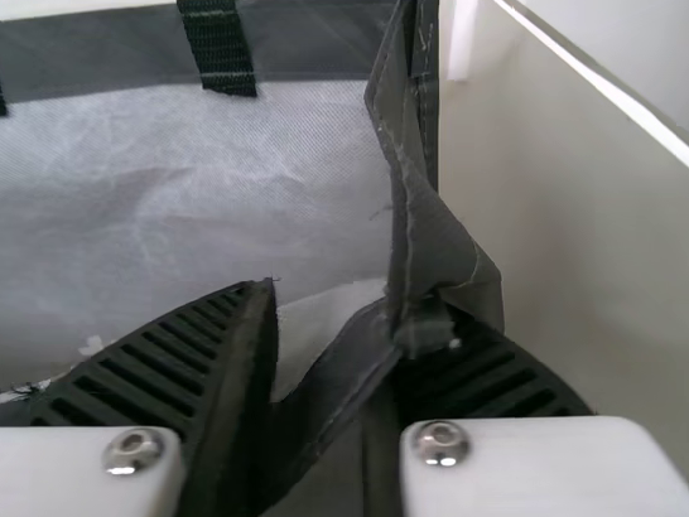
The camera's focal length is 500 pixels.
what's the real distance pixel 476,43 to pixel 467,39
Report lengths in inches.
0.2 inches
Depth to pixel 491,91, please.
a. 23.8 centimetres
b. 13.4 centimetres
a
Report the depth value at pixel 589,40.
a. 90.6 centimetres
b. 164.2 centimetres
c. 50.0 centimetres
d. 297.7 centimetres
c
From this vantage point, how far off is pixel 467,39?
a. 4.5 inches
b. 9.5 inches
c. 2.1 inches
b
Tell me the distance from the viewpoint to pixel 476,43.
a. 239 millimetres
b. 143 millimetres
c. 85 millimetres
a
